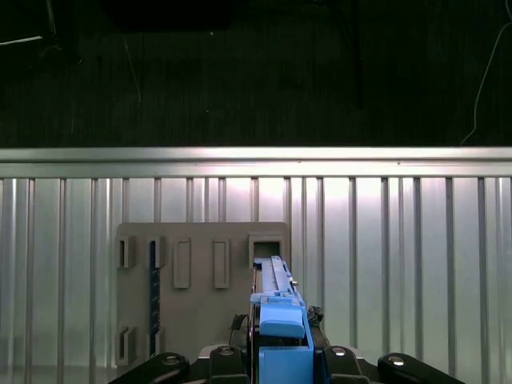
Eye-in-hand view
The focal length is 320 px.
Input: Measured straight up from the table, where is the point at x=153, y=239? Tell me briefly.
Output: Its height is 29 mm.
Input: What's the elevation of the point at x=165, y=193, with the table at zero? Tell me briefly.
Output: It's 0 mm up.
